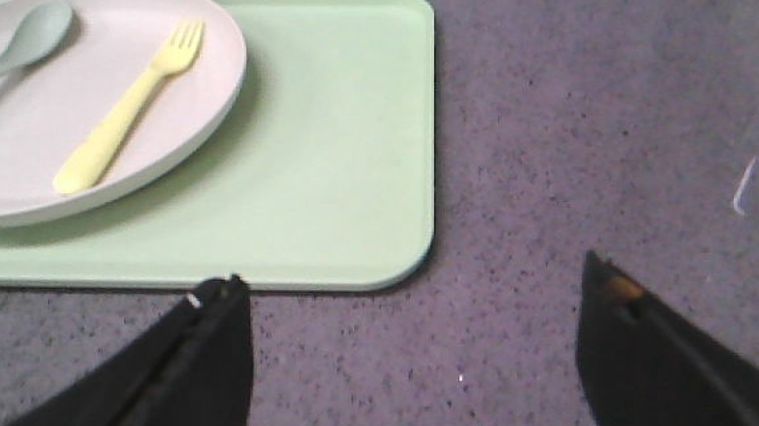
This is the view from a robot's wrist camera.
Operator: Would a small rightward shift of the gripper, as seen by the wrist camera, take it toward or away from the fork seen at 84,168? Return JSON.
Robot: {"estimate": "away from"}
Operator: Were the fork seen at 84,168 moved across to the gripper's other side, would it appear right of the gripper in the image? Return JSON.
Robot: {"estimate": "yes"}
